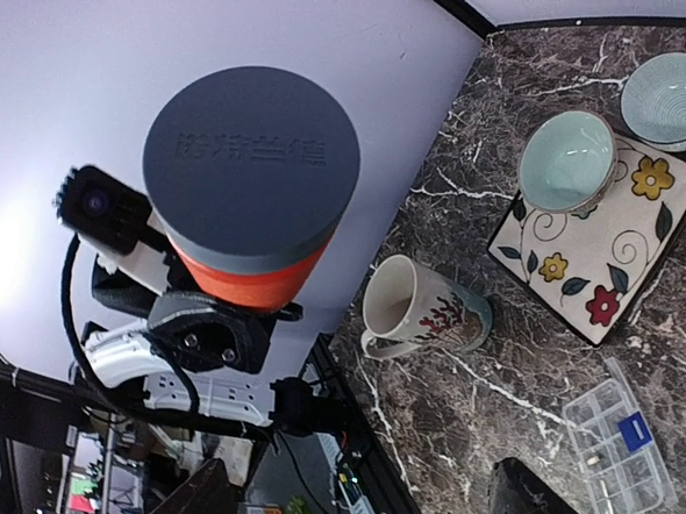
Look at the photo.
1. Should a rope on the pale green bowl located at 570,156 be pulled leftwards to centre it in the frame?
Yes
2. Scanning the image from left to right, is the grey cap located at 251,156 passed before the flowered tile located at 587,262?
Yes
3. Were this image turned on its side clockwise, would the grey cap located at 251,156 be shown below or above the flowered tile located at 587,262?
Above
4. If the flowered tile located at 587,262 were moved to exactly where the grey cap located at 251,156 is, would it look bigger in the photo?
Yes
